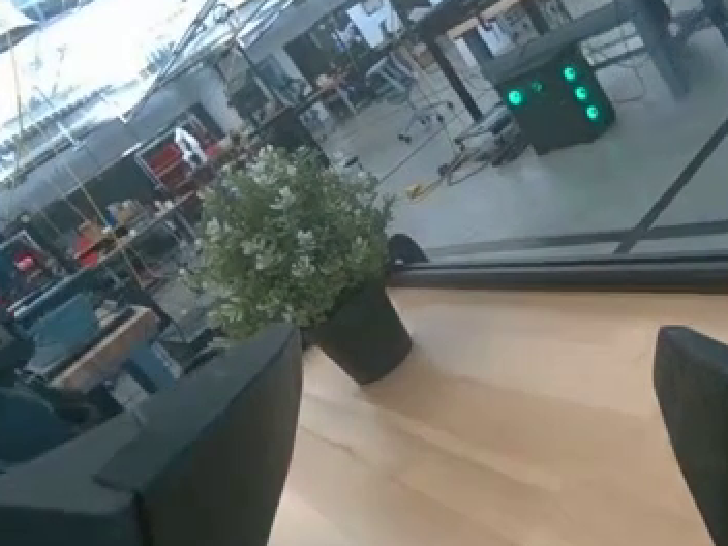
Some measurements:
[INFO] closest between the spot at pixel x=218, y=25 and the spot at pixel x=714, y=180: the spot at pixel x=714, y=180
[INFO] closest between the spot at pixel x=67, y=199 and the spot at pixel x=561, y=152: the spot at pixel x=561, y=152
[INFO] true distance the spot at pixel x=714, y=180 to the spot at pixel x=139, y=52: 2.90 metres
